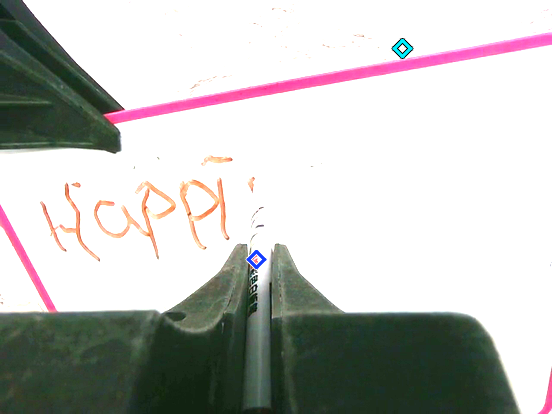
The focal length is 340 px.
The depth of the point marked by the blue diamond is 0.124 metres.
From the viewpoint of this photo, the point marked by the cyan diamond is 0.380 metres away.
